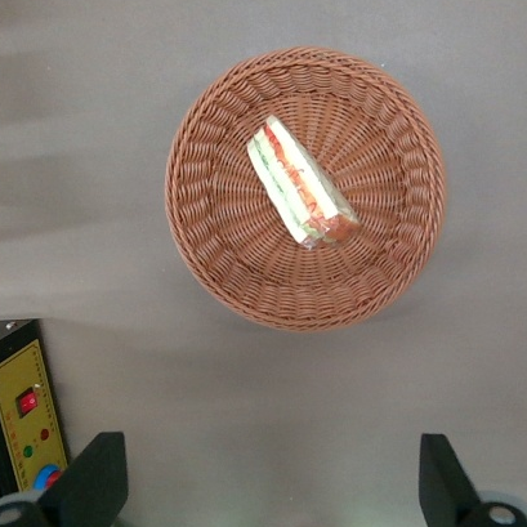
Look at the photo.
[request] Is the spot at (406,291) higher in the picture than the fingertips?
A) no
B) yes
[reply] B) yes
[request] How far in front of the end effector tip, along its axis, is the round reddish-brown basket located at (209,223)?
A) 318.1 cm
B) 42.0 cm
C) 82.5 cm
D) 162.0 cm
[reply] B) 42.0 cm
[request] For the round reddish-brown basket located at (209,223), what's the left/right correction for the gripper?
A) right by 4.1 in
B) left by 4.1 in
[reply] B) left by 4.1 in
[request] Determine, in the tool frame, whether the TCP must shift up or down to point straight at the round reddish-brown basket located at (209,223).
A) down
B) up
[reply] B) up
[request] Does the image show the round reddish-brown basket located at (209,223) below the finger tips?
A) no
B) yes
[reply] A) no
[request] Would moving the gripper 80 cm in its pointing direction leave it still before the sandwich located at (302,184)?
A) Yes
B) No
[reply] B) No
